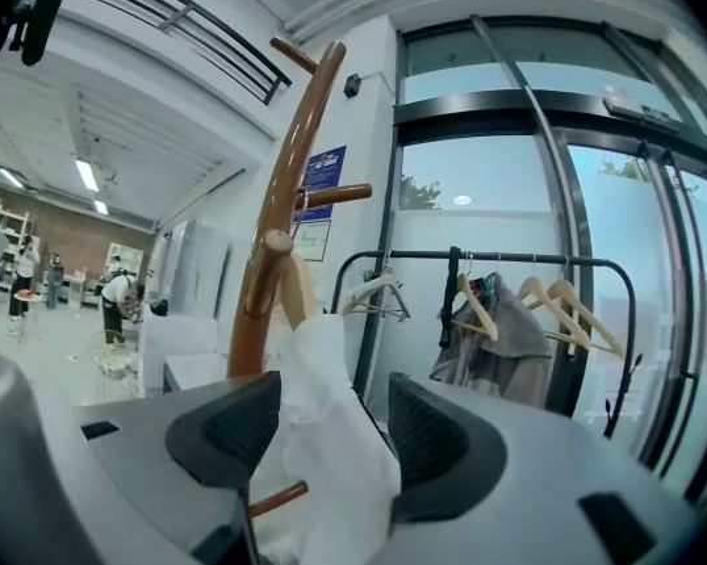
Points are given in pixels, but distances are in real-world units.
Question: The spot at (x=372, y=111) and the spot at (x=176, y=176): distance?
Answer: 288 cm

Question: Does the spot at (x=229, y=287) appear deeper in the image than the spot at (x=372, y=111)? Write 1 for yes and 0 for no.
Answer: 1

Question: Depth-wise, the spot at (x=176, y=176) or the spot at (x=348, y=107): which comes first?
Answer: the spot at (x=348, y=107)

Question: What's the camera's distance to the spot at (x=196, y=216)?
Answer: 218 cm

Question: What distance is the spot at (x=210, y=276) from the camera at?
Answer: 128 cm

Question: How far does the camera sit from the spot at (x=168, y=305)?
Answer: 102 cm

